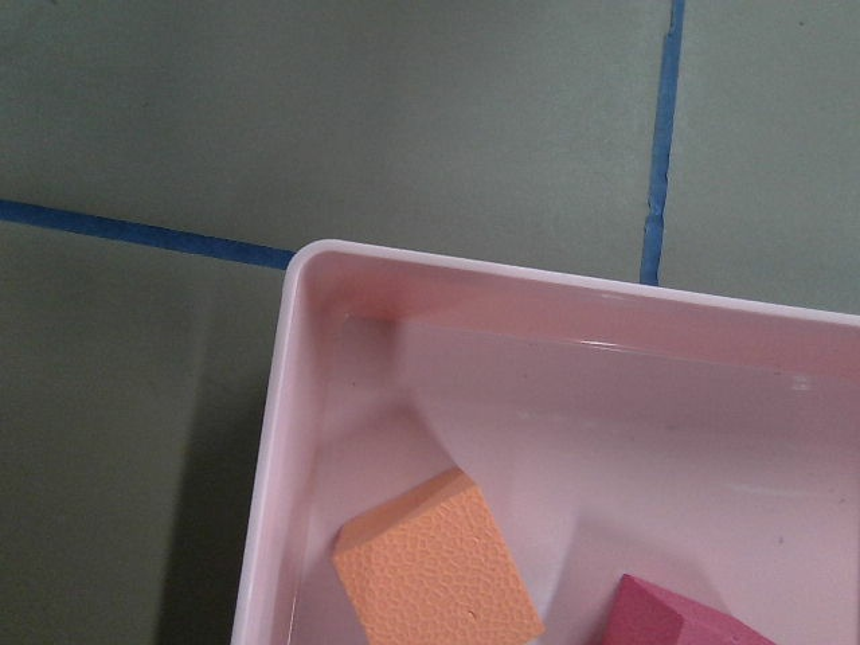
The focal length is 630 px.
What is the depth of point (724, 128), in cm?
34.2
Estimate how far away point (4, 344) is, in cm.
29.5
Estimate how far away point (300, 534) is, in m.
0.28
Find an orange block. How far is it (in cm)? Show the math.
Location: (437, 566)
Edge pixels: (356, 616), (506, 548)
Size in pixels = √((506 − 356)² + (616 − 548)²) = 165 px
Actual size ≈ 6.3 cm
Depth = focal length × actual size / size in pixels = 630 × 6.3 / 165 = 24.1 cm
